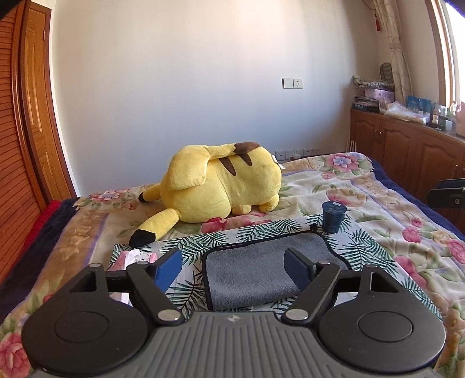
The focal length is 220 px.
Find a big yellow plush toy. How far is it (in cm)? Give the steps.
Location: (220, 186)
Edges: (190, 145), (210, 220)
Size in the image = √((210 - 190)² + (220 - 145)²) = 78 px
Physical size ≈ 23.6 cm
Depth = focal length × physical size / size in the image = 220 × 23.6 / 78 = 66.6 cm
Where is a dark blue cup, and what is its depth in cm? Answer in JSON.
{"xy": [333, 216], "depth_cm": 50.6}
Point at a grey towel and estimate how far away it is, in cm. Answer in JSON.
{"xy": [261, 268], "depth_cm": 44.0}
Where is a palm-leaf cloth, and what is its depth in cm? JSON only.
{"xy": [366, 246], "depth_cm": 46.8}
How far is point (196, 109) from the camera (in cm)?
148.3
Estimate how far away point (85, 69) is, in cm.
113.3
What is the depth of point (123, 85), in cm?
128.8
